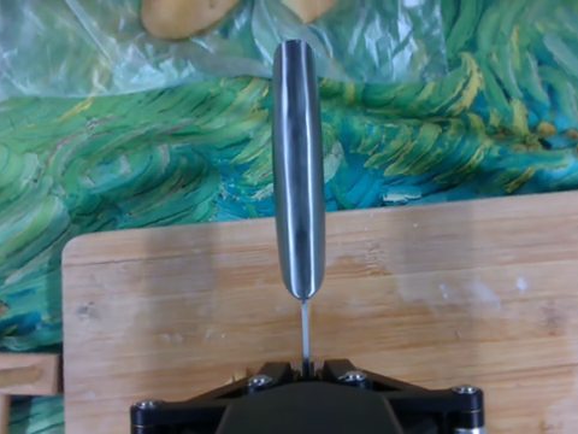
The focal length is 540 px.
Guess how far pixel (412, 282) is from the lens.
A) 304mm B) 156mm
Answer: A) 304mm
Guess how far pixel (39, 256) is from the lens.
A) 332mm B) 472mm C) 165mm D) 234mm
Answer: A) 332mm
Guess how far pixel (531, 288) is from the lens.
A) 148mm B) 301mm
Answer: B) 301mm
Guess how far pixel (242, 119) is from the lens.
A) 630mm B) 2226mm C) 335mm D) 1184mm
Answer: C) 335mm
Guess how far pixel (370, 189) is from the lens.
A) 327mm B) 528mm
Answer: A) 327mm
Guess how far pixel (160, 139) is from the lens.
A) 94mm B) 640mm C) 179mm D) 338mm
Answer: D) 338mm
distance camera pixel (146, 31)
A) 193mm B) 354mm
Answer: B) 354mm
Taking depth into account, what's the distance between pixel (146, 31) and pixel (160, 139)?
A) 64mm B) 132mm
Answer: A) 64mm
